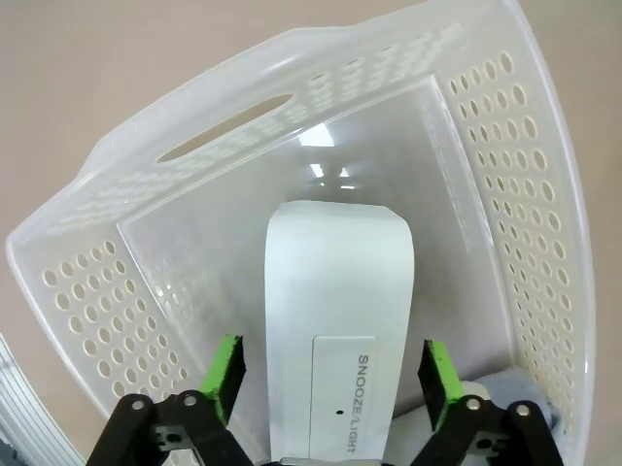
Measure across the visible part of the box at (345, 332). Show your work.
Real size ≈ 4.1 cm
Edges: (265, 332), (406, 332)
Apparent size = 406 − 265 = 141 px
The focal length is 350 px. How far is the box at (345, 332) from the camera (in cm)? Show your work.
Depth = focal length × real size ÷ apparent size = 350 × 4.1 ÷ 141 = 10.2 cm
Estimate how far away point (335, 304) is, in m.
0.096
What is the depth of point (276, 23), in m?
0.156
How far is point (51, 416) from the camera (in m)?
0.233
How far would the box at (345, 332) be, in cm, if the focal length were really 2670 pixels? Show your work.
Depth = focal length × real size ÷ apparent size = 2670 × 4.1 ÷ 141 = 77.6 cm
